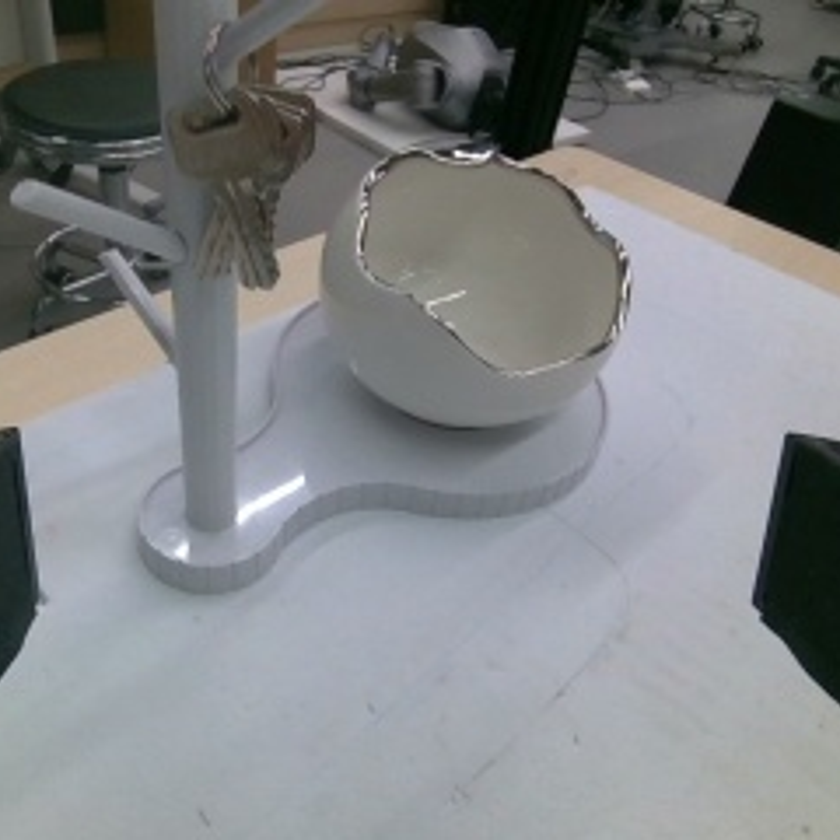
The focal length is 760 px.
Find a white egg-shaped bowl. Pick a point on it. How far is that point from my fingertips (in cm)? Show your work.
Where the fingertips would meet: at (383, 470), depth ≈ 11.4 cm
White egg-shaped bowl: at (474, 285), depth ≈ 37.9 cm
Forward = object depth − fingertip depth = 37.9 − 11.4 = 26.5 cm
Right of the fingertips ≈ 6.8 cm
Down from the fingertips ≈ -7.5 cm
Straight-line distance = √(forward² + right² + down²) = √(26.5² + 6.8² + (-7.5)²) = 28.4 cm
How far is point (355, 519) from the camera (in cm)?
32.3
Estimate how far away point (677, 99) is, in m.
2.805
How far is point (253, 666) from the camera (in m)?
0.269
